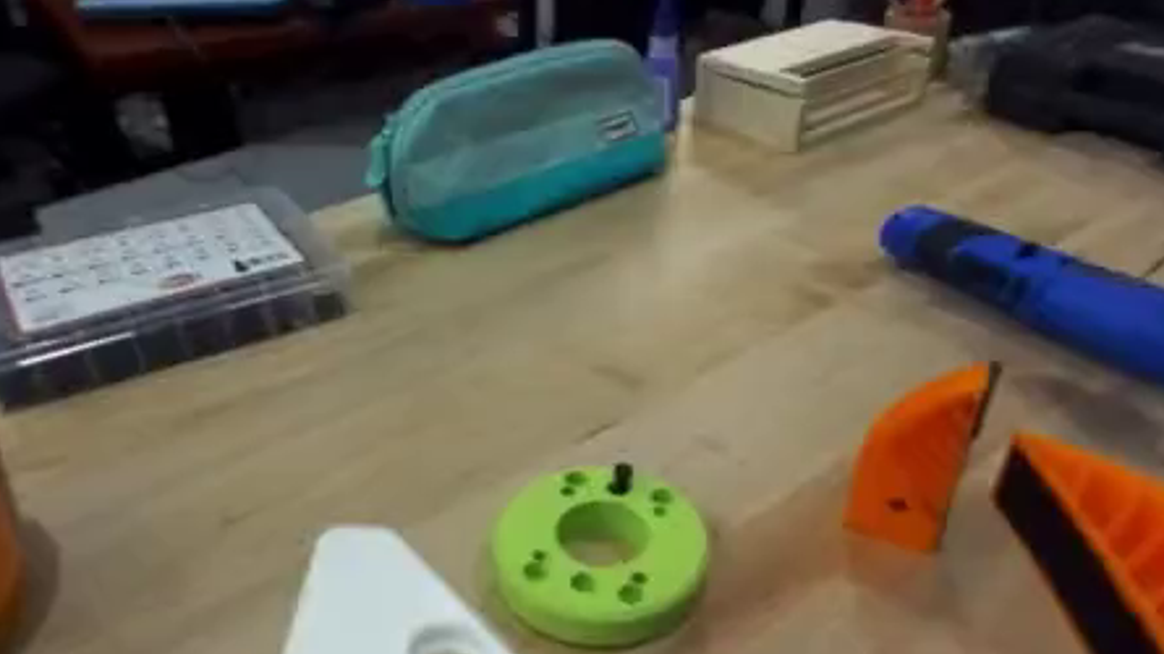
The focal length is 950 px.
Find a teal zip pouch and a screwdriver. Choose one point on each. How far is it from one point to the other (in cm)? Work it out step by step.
Teal zip pouch: at (527, 134), depth ≈ 65.7 cm
Screwdriver: at (1107, 312), depth ≈ 51.0 cm
Offset in the image plane ≈ 34.6 cm
Depth offset = 65.7 - 51.0 = 14.7 cm
Total distance = √(offset in the image plane² + depth offset²) = √(34.6² + 14.7²) = 37.6 cm
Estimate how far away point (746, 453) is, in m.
0.465
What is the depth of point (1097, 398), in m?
0.504
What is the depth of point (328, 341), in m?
0.544
